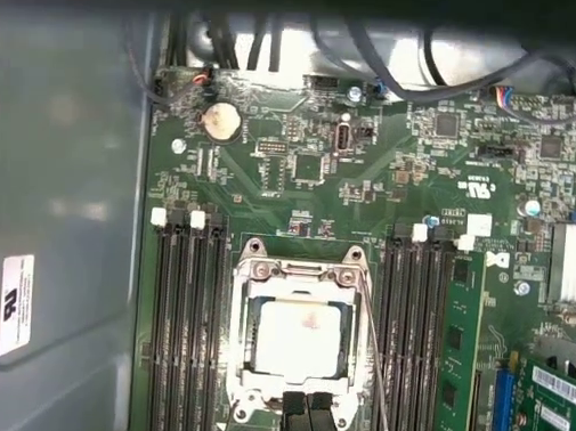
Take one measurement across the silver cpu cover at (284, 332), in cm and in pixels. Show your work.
Real span ≈ 7.6 cm
Opposite edges: (229, 329), (368, 337)
Span in the image = √((368 − 229)² + (337 − 329)²) = 139 px
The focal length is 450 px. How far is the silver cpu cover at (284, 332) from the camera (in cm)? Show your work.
Depth = focal length × real span / span in the image = 450 × 7.6 / 139 = 24.6 cm
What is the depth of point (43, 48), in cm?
13.5
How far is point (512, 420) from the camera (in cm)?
23.4
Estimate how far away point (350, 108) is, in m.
0.248
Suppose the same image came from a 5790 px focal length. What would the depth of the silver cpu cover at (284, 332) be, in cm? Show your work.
Depth = focal length × real span / span in the image = 5790 × 7.6 / 139 = 316.6 cm
